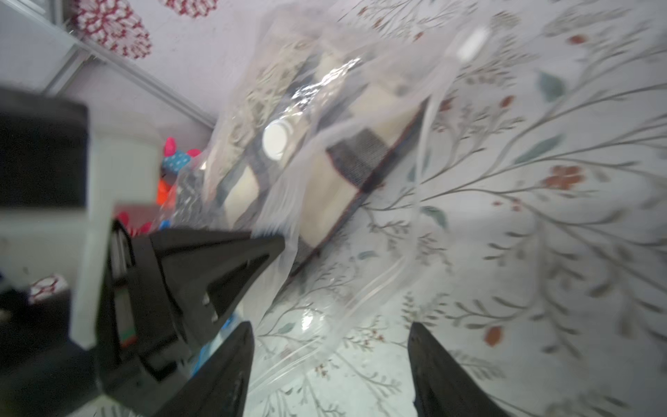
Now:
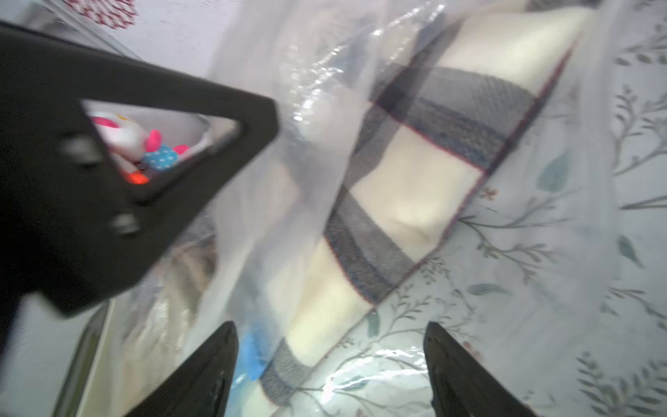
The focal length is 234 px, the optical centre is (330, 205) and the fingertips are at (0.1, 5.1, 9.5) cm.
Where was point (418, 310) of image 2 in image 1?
[328, 273]
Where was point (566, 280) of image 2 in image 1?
[409, 245]
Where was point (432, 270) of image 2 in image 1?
[341, 244]
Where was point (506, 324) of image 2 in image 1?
[373, 278]
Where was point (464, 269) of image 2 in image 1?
[358, 241]
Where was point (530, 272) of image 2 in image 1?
[392, 241]
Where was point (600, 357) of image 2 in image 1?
[415, 294]
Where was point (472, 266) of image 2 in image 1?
[363, 239]
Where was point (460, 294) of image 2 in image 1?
[353, 260]
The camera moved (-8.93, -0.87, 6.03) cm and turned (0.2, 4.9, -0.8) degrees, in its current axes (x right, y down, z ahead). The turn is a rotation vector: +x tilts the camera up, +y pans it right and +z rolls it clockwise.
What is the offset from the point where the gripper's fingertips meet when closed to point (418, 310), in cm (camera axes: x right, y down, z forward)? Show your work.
In image 1: (328, 273)
Lens distortion: small
With the camera's turn undone = (328, 273) rotated by (-0.2, -4.9, 0.8) degrees = (307, 274)
Parallax in x = 307 - 418 = -111 px
Pixels from centre = 307 - 330 = -23 px
Depth = (focal length * move right - pixels from centre * move ahead) / parallax = (234 * (-8.93) - (-23) * 6.03) / (-111) = (-2089.62 - (-138.69)) / (-111) = -1950.93 / (-111) = 17.6 cm
Right of the camera ≈ 6.6 cm
Down from the camera ≈ 7.4 cm
Offset = (right, down, depth) - fingertips = (6.6, 7.4, 17.6) - (0.1, 5.1, 9.5) = (6.5, 2.3, 8.1) cm
Would closing now pinch that exact spot? no
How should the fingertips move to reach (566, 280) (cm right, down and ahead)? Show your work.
In image 1: (409, 245)
Lens distortion: small
With the camera's turn undone = (409, 245) rotated by (-0.2, -4.9, 0.8) degrees = (387, 246)
Parallax in x = 387 - 566 = -179 px
Pixels from centre = 387 - 330 = 57 px
Depth = (focal length * move right - pixels from centre * move ahead) / parallax = (234 * (-8.93) - 57 * 6.03) / (-179) = (-2089.62 - 343.71) / (-179) = -2433.33 / (-179) = 13.6 cm
Right of the camera ≈ 13.8 cm
Down from the camera ≈ 4.1 cm
Offset = (right, down, depth) - fingertips = (13.8, 4.1, 13.6) - (0.1, 5.1, 9.5) = (13.7, -1.0, 4.1) cm
Would closing now pinch that exact spot? no
